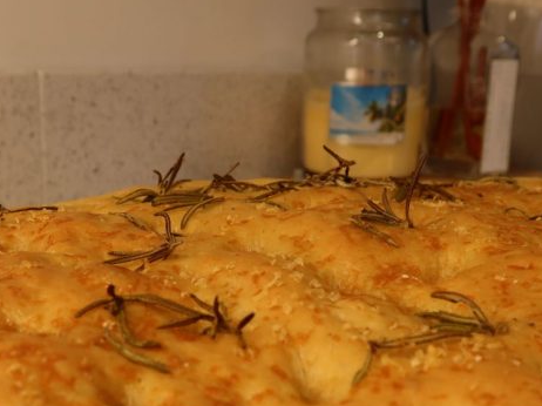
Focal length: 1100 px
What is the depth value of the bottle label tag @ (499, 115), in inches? 32.1 in
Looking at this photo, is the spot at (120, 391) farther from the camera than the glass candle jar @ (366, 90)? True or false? false
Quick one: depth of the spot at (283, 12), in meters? 0.824 m
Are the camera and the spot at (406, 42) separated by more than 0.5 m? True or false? true
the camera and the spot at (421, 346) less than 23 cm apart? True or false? false
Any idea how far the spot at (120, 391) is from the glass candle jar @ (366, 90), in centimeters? 38.7 cm
